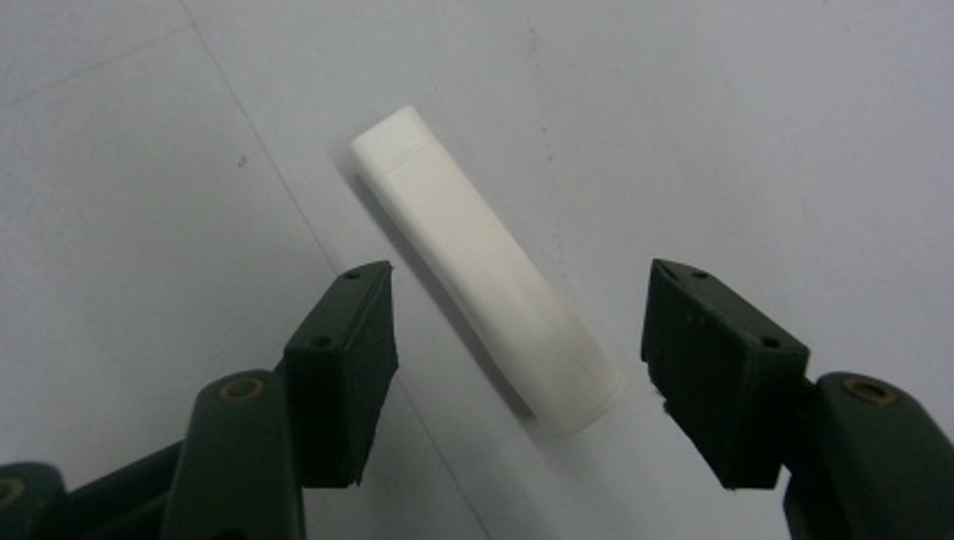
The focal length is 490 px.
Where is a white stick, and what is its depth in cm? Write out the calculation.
Pixel: (489, 268)
Edge pixels: (378, 122), (595, 420)
Size in pixels = √((595 - 378)² + (420 - 122)²) = 369 px
Actual size ≈ 9.0 cm
Distance from the camera = focal length × actual size / size in pixels = 490 × 9.0 / 369 = 12.0 cm
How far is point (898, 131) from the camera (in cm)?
16.2
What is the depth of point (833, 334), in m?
0.152
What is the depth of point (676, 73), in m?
0.153
